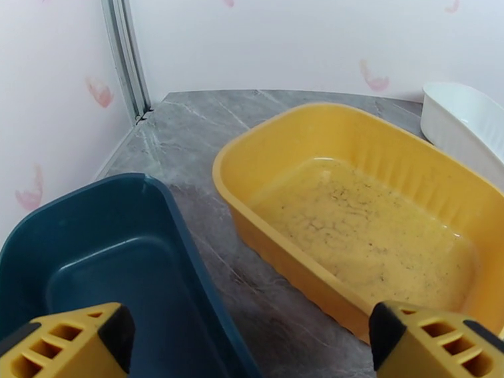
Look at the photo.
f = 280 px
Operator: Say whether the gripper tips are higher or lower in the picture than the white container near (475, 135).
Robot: lower
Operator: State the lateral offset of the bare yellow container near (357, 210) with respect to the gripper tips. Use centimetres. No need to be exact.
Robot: right 9
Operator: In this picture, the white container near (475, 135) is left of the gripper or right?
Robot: right
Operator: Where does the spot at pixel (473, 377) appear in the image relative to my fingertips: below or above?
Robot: below
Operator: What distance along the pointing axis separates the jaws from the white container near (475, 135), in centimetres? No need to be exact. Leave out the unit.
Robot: 16
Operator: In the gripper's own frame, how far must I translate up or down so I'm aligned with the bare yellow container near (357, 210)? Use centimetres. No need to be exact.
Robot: down 5
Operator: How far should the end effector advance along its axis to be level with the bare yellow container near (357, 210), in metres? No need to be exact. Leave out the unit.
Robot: 0.14
